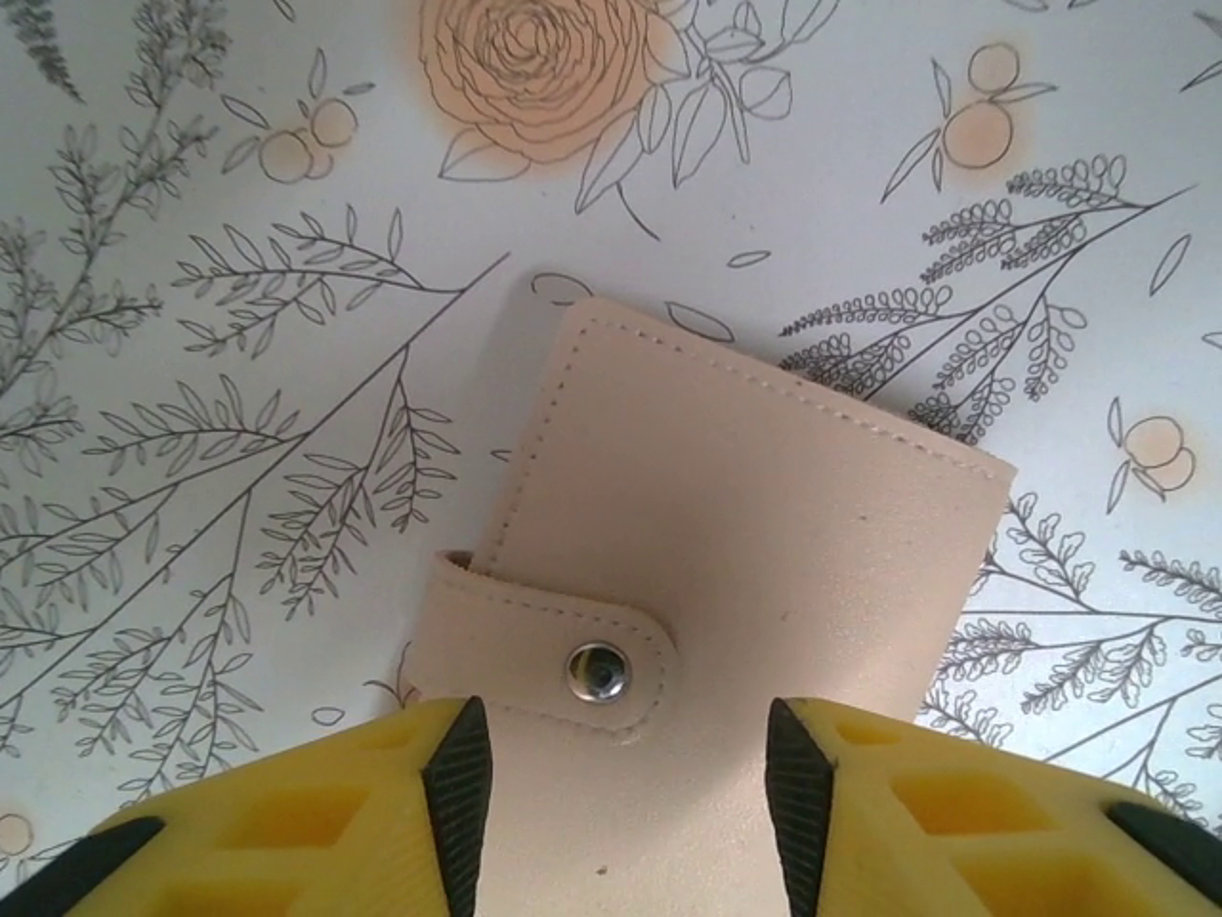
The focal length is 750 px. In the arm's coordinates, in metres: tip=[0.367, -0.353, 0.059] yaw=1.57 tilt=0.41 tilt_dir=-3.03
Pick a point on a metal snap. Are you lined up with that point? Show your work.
Metal snap: at (600, 673)
Spot straight below the gripper: (638, 670)
Error right in the picture ≈ -0.006 m
Error up in the picture ≈ -0.001 m
Picture right, in the arm's axes = (cos(yaw), sin(yaw)) = (cos(1.57), sin(1.57)) = (0.001, 1.000)
Picture up, in the arm's axes = (-sin(yaw), cos(yaw)) = (-1.000, 0.001)
Move = error right × picture right + error up × picture up = -0.006 × (0.001, 1.000) + (-0.001) × (-1.000, 0.001) = (0.001, -0.006) m
Goal = tip + move = (0.367, -0.353) + (0.001, -0.006) = (0.368, -0.359) m
Length of the move = √(0.001² + (-0.006)²) = 0.006 m
Lined up (within 0.02 m)? 0.006 < 0.02, so yes
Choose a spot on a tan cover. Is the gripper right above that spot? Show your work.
Tan cover: at (715, 516)
Spot straight below the gripper: (638, 670)
Error right in the picture ≈ 0.013 m
Error up in the picture ≈ 0.024 m
Picture right, in the arm's axes = (cos(yaw), sin(yaw)) = (cos(1.57), sin(1.57)) = (0.001, 1.000)
Picture up, in the arm's axes = (-sin(yaw), cos(yaw)) = (-1.000, 0.001)
Move = error right × picture right + error up × picture up = 0.013 × (0.001, 1.000) + 0.024 × (-1.000, 0.001) = (-0.024, 0.013) m
Goal = tip + move = (0.367, -0.353) + (-0.024, 0.013) = (0.343, -0.340) m
Length of the move = √((-0.024)² + 0.013²) = 0.027 m
Lined up (within 0.02 m)? 0.027 ≥ 0.02, so no
